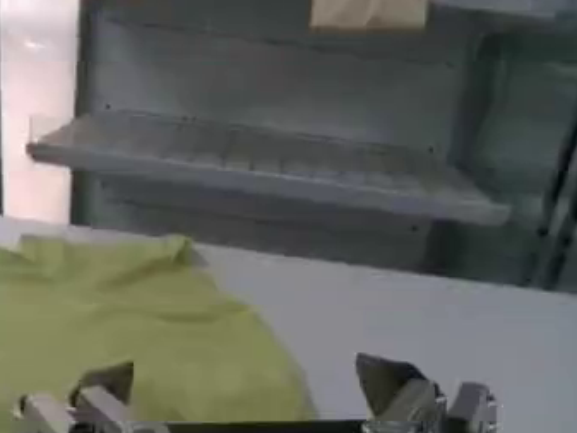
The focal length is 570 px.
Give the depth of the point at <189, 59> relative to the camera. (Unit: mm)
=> 1352 mm.
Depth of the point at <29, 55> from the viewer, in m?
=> 1.554 m.
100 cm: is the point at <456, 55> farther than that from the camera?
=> Yes.
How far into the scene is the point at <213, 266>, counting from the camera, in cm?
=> 48.7 cm.
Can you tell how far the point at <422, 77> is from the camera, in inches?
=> 54.3 in.
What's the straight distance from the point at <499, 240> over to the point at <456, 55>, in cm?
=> 45.7 cm.
